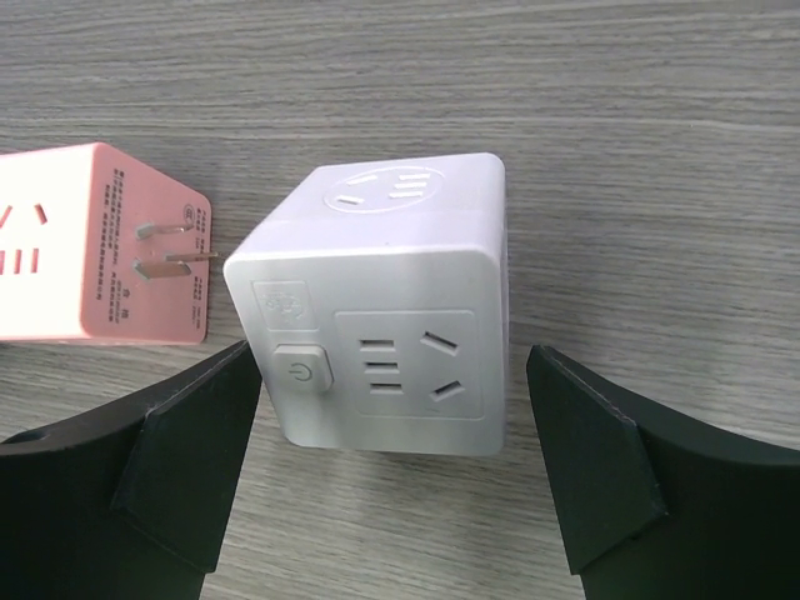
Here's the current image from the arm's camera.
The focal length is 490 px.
How far apart sideways are the gripper tips and the pink cube adapter, and in what direction in cm?
=> left by 8.7 centimeters
Give me the fingertip distance to the white cube socket. Answer in cm.
=> 4.6 centimeters
Checking: how far is the pink cube adapter from my camera right now in cm?
=> 13.9 centimeters
